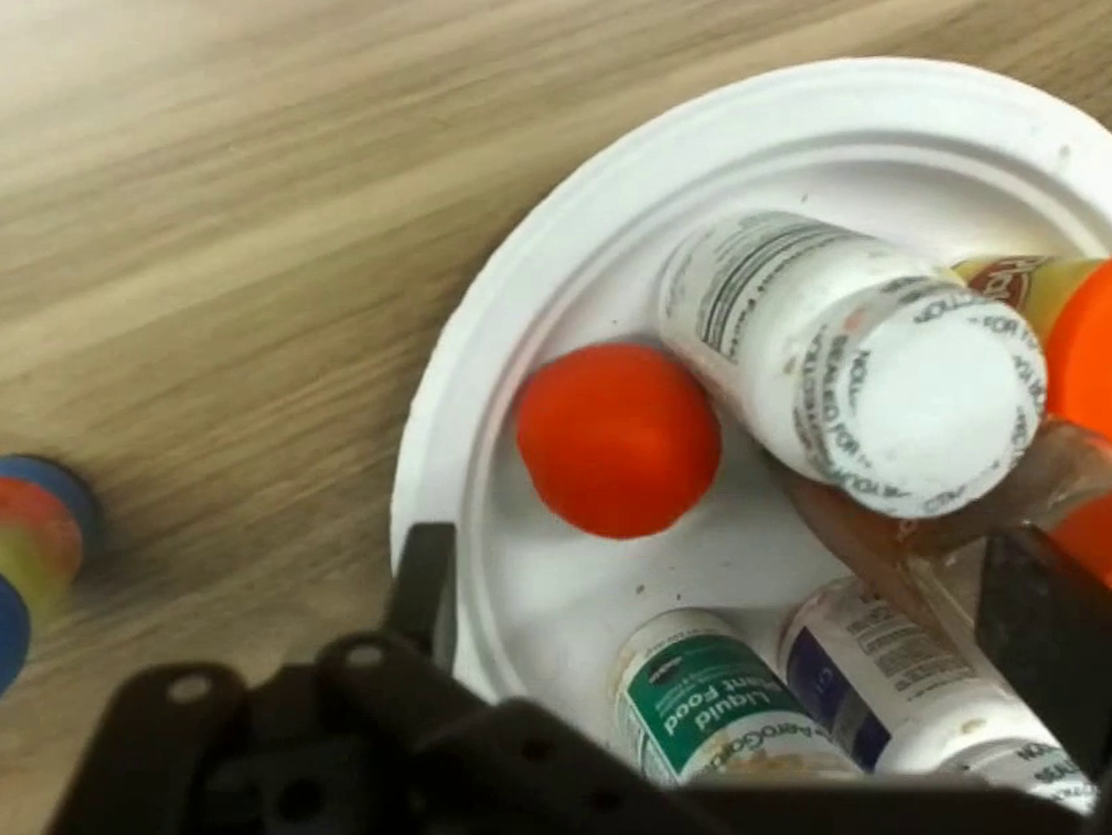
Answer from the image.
Operator: Does the white bottle at (801,323) measure less than 3 inches from side to side? (Y/N)
Robot: Y
Operator: Jaw opening for the orange plushie at (618,440) (inches)? Leave out the unit.
Robot: 1.7
Operator: Which would the camera see as farther away: the white bottle at (801,323) or the white plate at (868,89)?
Robot: white plate
